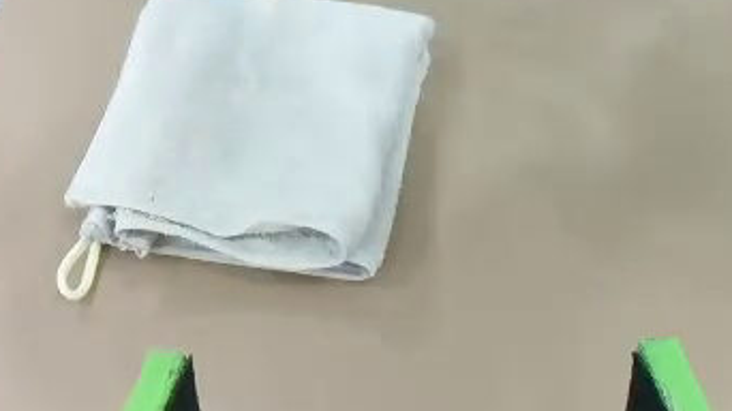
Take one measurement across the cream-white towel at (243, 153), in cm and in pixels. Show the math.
Real size ≈ 17.4 cm
Edge pixels: (94, 138), (403, 171)
Apparent size = √((403 - 94)² + (171 - 138)²) = 311 px
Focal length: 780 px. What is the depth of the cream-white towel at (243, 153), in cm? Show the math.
Depth = focal length × real size / apparent size = 780 × 17.4 / 311 = 43.6 cm
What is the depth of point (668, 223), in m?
0.401
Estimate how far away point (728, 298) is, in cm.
37.2
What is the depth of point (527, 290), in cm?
37.9
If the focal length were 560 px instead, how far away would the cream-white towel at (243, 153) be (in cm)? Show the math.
Depth = focal length × real size / apparent size = 560 × 17.4 / 311 = 31.3 cm
